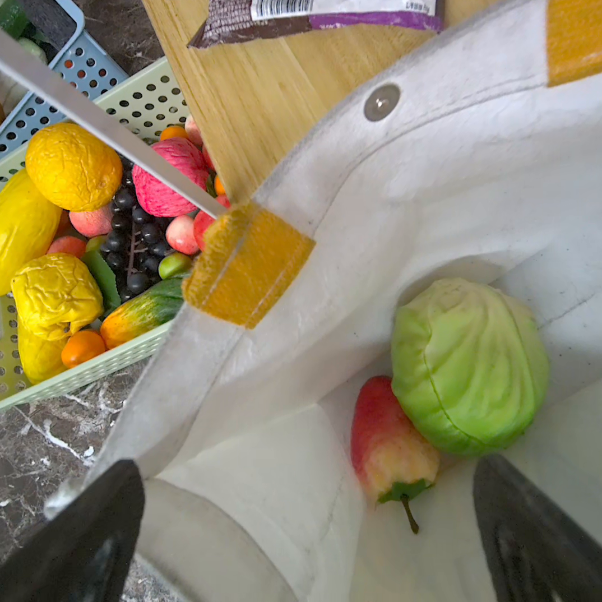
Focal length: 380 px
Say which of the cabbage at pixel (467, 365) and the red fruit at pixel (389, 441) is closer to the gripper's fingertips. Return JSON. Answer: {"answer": "cabbage"}
